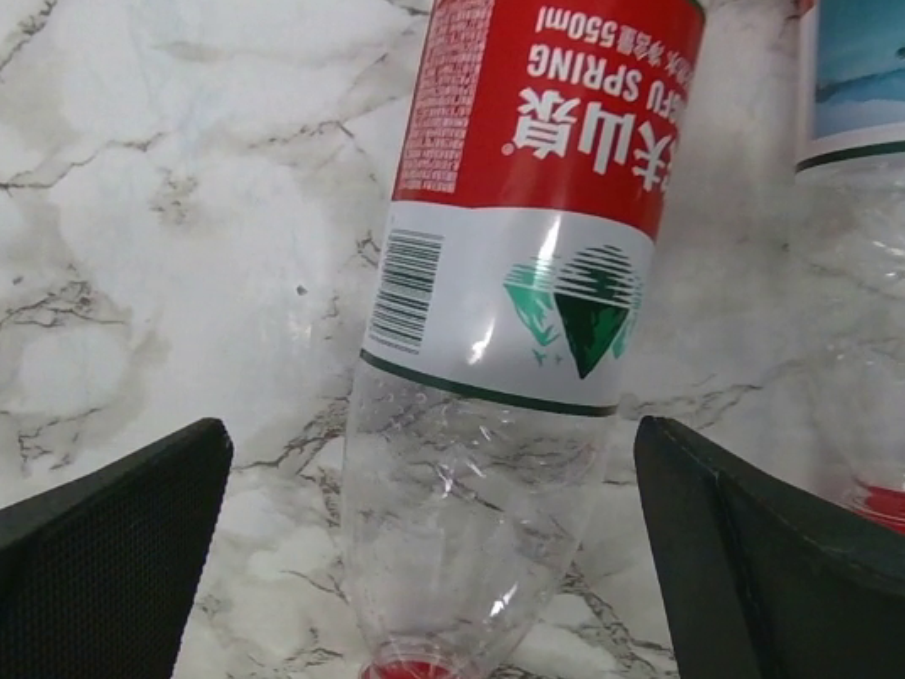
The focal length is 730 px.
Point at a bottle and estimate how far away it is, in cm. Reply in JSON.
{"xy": [566, 21], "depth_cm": 14.5}
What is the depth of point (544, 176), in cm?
14.9
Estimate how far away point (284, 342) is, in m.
0.21
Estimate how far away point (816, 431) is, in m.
0.21
